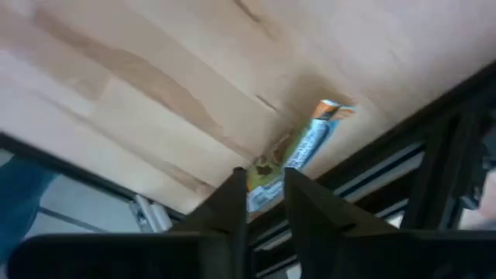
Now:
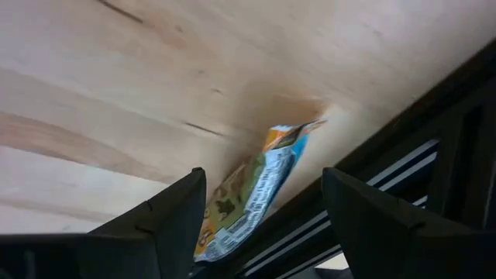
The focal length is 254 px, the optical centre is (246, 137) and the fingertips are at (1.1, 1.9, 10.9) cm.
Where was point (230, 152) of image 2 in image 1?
[278, 125]
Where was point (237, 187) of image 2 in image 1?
[281, 150]
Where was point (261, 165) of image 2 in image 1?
[307, 127]
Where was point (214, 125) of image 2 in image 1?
[274, 101]
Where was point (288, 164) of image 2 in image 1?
[323, 136]
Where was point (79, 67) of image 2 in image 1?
[208, 40]
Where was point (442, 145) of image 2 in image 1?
[428, 146]
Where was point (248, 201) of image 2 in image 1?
[288, 160]
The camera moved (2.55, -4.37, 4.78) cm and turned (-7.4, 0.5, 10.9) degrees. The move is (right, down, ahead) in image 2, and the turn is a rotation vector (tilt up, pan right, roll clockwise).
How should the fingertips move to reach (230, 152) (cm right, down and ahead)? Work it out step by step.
Match in image 1: (278, 125)
Lens distortion: small
Without the rotation = (278, 125) rotated by (7.4, -0.5, -10.9) degrees = (270, 86)
Disparity in y = 86 - 152 = -66 px
Pixels from centre = 86 - 137 = -51 px
Depth = (focal length × move down - pixels from centre × move ahead) / disparity = (254 × (-4.37) - (-51) × 4.78) / (-66) = (-1109.98 - (-243.78)) / (-66) = -866.2 / (-66) = 13.1 cm
Right of the camera = (x - centre x) × depth / focal length = (230 - 246) × 13.1 / 254 = -0.8 cm
Down from the camera = (y - centre y) × depth / focal length = (152 - 137) × 13.1 / 254 = 0.8 cm
Offset = (right, down, depth) - fingertips = (-0.8, 0.8, 13.1) - (1.1, 1.9, 10.9) = (-1.9, -1.1, 2.2) cm
If I closed now, would that point be between the fingertips? no
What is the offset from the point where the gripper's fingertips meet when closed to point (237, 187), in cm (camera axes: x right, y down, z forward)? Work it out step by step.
Match in image 1: (281, 150)
Lens distortion: small
Without the rotation = (281, 150) rotated by (7.4, -0.5, -10.9) degrees = (278, 111)
Disparity in y = 111 - 187 = -76 px
Pixels from centre = 111 - 137 = -26 px
Depth = (focal length × move down - pixels from centre × move ahead) / disparity = (254 × (-4.37) - (-26) × 4.78) / (-76) = (-1109.98 - (-124.28)) / (-76) = -985.7 / (-76) = 13.0 cm
Right of the camera = (x - centre x) × depth / focal length = (237 - 246) × 13.0 / 254 = -0.5 cm
Down from the camera = (y - centre y) × depth / focal length = (187 - 137) × 13.0 / 254 = 2.6 cm
Offset = (right, down, depth) - fingertips = (-0.5, 2.6, 13.0) - (1.1, 1.9, 10.9) = (-1.6, 0.7, 2.1) cm
If I closed now, would that point be between the fingertips? no
